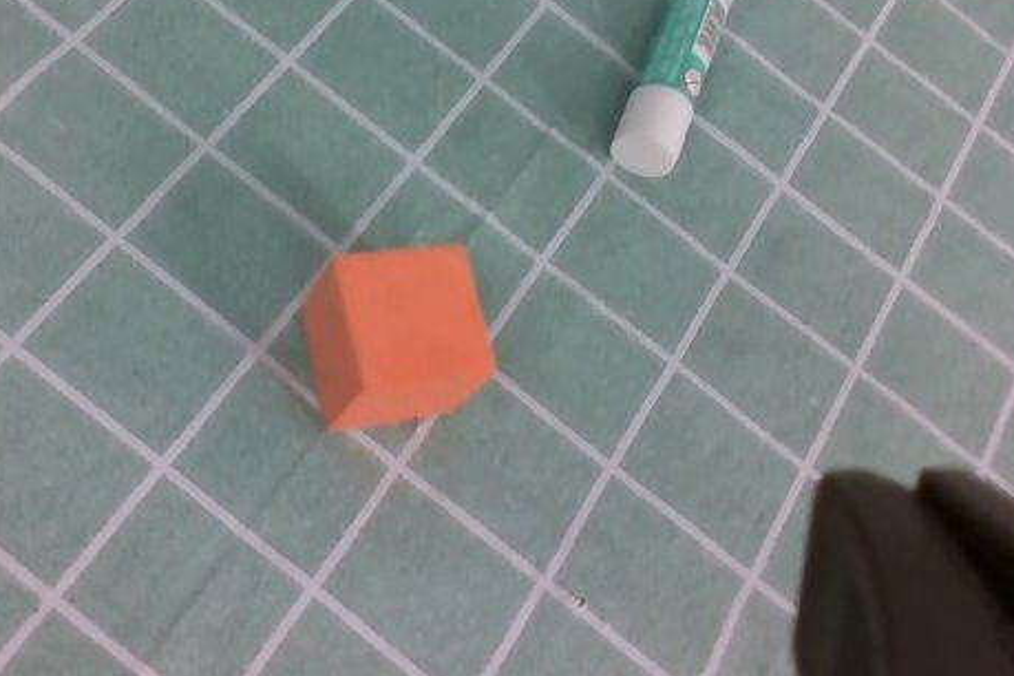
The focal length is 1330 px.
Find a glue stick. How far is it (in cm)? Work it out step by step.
Pixel: (655, 124)
Edge pixels: (648, 54), (706, 75)
Apparent size = sqrt((706 - 648)**2 + (75 - 54)**2) = 62 px
Real size ~ 2.0 cm
Depth = focal length * real size / apparent size = 1330 * 2.0 / 62 = 42.9 cm
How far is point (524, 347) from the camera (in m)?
0.385
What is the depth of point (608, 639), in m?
0.355
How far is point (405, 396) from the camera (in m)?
0.339
